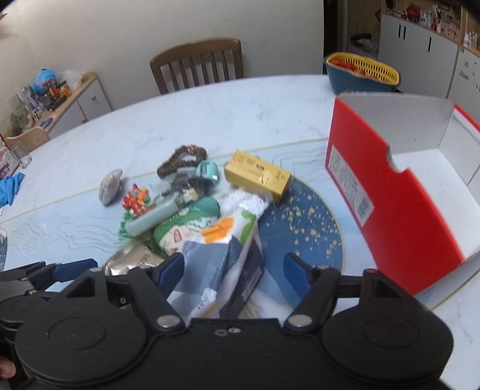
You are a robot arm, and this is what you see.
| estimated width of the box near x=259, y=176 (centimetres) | 3.9 |
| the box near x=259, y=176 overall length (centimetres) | 7.4 |
